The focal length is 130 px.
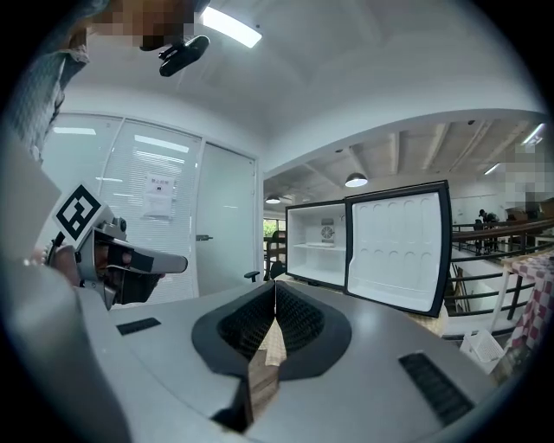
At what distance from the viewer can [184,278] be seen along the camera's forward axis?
4.171 ft

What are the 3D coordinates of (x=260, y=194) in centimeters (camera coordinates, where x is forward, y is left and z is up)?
(213.4, 29.1, 41.7)

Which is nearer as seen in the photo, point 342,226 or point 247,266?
point 342,226

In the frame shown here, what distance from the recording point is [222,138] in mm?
1700

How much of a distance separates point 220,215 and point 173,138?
3.928ft

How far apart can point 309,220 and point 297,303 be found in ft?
2.988

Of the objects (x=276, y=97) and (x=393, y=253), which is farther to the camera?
(x=276, y=97)

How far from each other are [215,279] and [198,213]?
0.898m

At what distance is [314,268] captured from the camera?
86.0cm

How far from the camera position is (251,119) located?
2085 mm

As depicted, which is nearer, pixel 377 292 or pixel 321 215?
pixel 377 292

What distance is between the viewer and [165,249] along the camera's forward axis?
1167 mm

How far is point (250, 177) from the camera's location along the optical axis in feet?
6.801

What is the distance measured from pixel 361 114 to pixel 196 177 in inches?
83.69

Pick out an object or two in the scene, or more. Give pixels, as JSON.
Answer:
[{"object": "fridge", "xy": [320, 243]}]

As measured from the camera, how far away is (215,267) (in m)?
1.571

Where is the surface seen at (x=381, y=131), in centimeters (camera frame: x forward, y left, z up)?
(102.7, -111.7, 95.4)

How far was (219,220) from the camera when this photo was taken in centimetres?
167.2
